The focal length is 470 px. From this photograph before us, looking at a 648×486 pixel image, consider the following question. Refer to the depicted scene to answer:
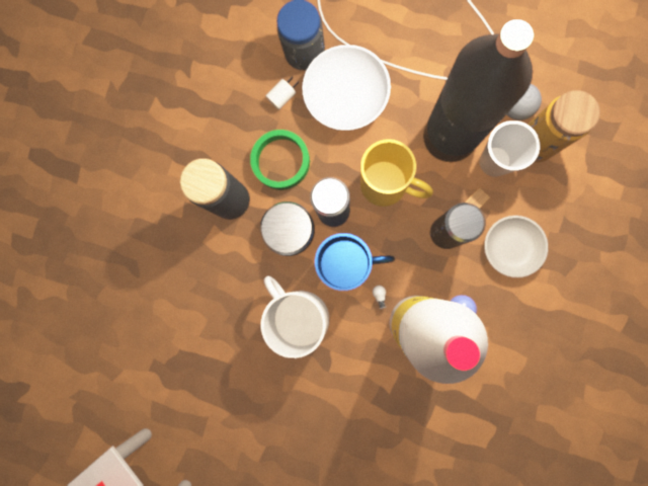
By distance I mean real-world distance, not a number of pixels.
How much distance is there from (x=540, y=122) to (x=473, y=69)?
0.204m

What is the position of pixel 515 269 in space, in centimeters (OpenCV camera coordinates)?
(29.7, 4.2, 72.6)

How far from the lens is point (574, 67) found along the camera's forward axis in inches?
29.79

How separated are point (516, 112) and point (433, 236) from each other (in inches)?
8.95

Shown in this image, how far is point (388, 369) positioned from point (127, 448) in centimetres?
40.1

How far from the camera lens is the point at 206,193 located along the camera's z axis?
0.621 meters

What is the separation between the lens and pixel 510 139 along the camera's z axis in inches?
28.00

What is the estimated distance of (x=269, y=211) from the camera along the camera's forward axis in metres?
0.733

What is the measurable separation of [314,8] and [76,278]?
0.575 metres

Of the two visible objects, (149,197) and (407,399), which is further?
(149,197)

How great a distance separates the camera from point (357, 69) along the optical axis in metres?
0.769

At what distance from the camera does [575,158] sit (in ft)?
2.442

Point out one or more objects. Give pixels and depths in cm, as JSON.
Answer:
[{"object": "can", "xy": [331, 201], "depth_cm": 62.8}, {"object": "mug", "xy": [390, 174], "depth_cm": 75.7}, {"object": "jar", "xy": [564, 123], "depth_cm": 60.9}, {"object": "cup", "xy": [509, 149], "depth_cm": 73.4}]

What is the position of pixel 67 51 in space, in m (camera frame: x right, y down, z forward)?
(-0.447, -0.334, 0.816)

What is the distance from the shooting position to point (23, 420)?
2.511 ft

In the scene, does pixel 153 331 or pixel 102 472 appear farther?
pixel 153 331

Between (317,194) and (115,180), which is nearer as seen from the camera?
(317,194)

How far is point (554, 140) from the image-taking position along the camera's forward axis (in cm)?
64.1
